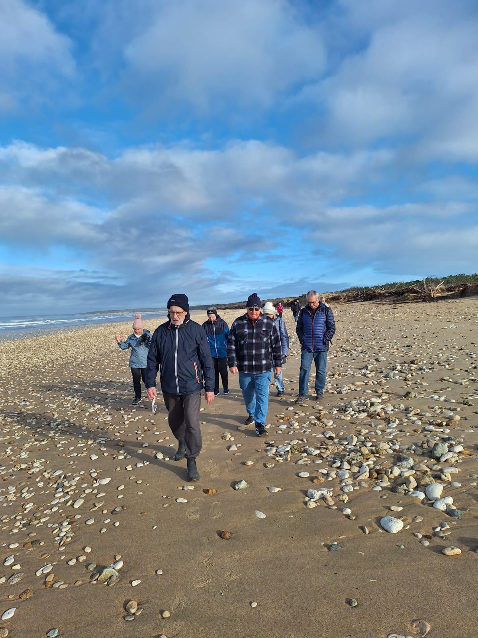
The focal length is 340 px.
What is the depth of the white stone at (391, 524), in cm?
382.8
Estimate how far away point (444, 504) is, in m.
4.09
